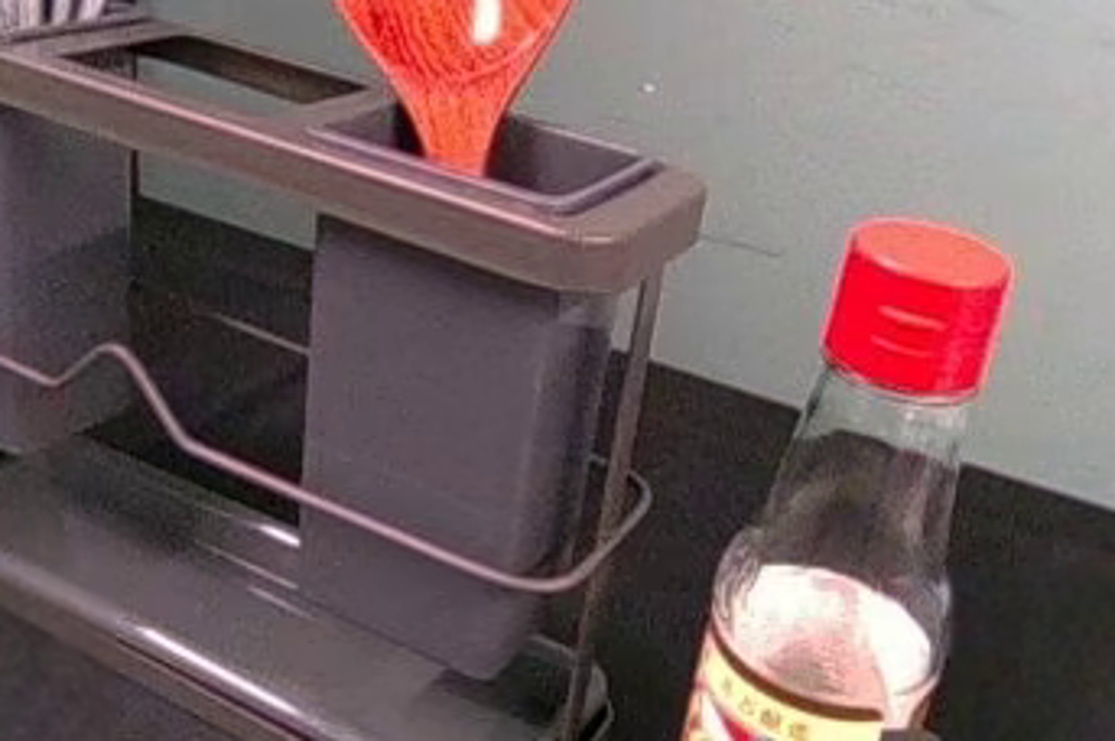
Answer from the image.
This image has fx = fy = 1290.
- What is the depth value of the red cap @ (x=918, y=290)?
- about 21.5 centimetres
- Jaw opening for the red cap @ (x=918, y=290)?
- about 2.7 centimetres
